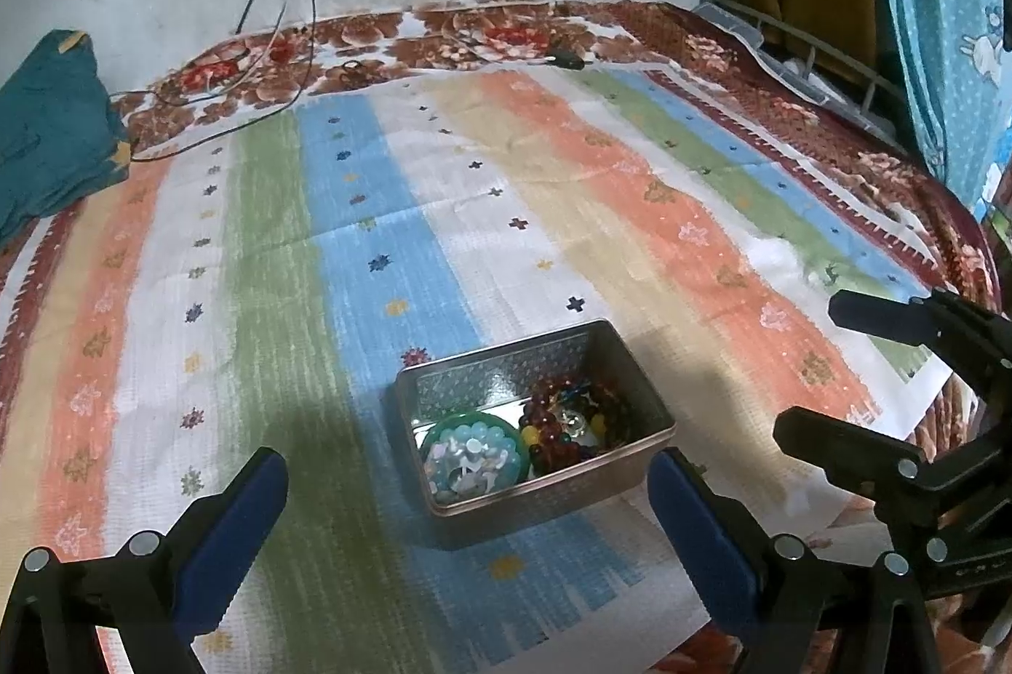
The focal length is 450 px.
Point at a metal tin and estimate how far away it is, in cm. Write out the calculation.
Location: (493, 379)
Edges: (507, 343), (560, 514)
Apparent size = √((560 − 507)² + (514 − 343)²) = 179 px
Physical size ≈ 10.9 cm
Depth = focal length × physical size / apparent size = 450 × 10.9 / 179 = 27.4 cm
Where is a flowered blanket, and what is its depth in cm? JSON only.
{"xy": [457, 195], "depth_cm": 47.4}
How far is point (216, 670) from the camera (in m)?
0.175
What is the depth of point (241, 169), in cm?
53.5
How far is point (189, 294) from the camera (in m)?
0.383
